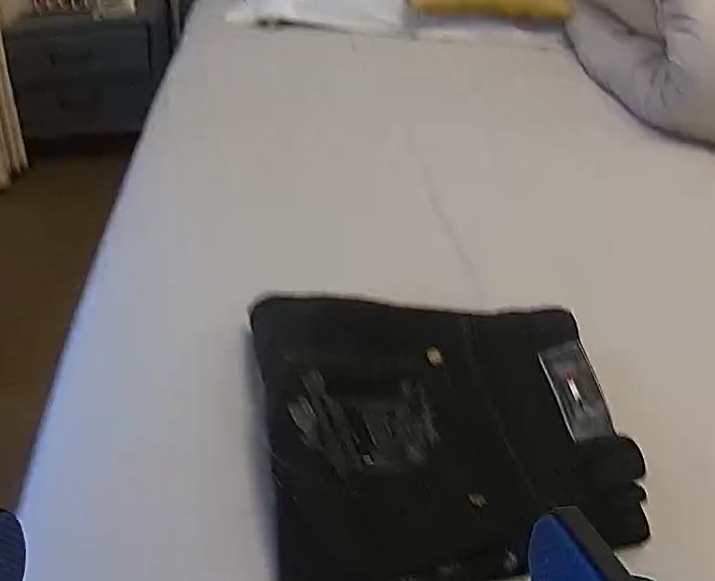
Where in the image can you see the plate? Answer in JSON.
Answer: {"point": null}
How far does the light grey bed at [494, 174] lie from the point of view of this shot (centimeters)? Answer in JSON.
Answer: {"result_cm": 74.7}
